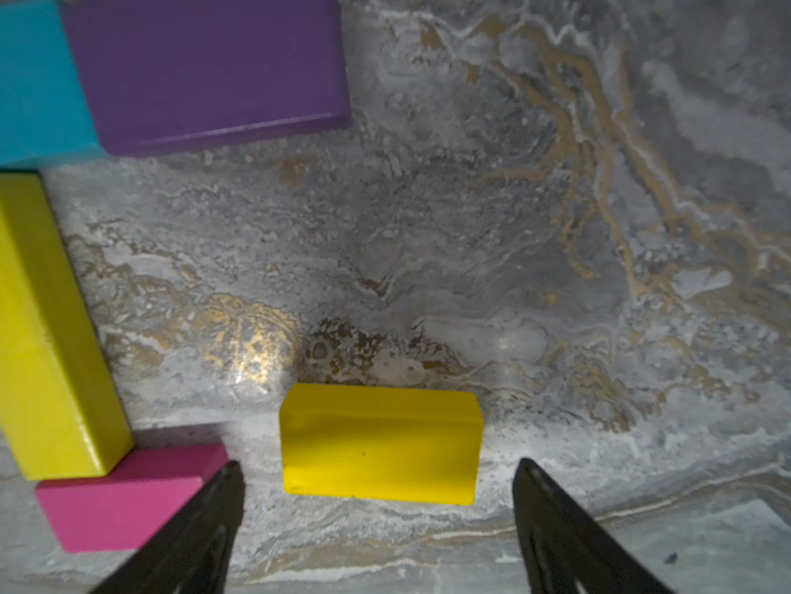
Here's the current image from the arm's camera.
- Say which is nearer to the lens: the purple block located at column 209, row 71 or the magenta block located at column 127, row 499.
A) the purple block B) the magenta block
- A) the purple block
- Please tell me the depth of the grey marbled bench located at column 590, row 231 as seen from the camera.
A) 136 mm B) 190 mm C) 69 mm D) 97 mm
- D) 97 mm
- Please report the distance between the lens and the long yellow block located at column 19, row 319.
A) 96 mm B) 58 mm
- A) 96 mm
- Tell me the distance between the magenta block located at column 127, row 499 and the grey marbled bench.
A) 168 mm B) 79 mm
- A) 168 mm
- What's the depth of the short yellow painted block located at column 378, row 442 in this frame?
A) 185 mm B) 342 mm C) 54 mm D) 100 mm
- D) 100 mm
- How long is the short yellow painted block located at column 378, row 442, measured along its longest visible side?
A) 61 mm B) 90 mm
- A) 61 mm
